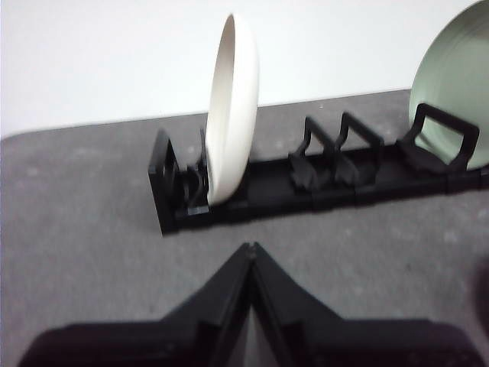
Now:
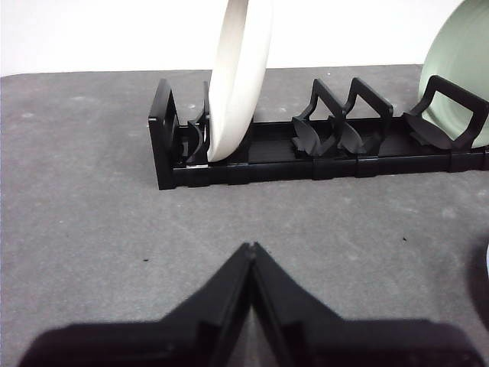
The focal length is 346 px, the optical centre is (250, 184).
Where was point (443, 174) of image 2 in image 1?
[442, 198]
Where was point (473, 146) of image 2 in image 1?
[468, 168]
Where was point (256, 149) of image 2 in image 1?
[255, 187]
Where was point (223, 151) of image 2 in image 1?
[223, 193]
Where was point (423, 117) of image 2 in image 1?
[416, 142]
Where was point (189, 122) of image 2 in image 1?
[189, 168]
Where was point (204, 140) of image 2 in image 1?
[204, 184]
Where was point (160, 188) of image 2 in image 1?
[164, 234]
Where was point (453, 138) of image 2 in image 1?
[447, 162]
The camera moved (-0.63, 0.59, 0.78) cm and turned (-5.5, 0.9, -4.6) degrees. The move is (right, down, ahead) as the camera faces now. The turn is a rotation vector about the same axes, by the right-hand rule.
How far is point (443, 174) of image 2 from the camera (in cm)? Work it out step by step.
Match in image 1: (442, 198)
Lens distortion: small
With the camera's turn undone = (442, 198) rotated by (5.5, -0.9, 4.6) degrees = (434, 180)
Disparity in x = 434 - 443 = -9 px, too small to triangulate
Estimated depth ≈ 38.5 cm
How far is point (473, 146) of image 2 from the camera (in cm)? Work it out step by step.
Match in image 1: (468, 168)
Lens distortion: small
With the camera's turn undone = (468, 168) rotated by (5.5, -0.9, 4.6) degrees = (464, 152)
Disparity in x = 464 - 473 = -9 px, too small to triangulate
Estimated depth ≈ 38.3 cm
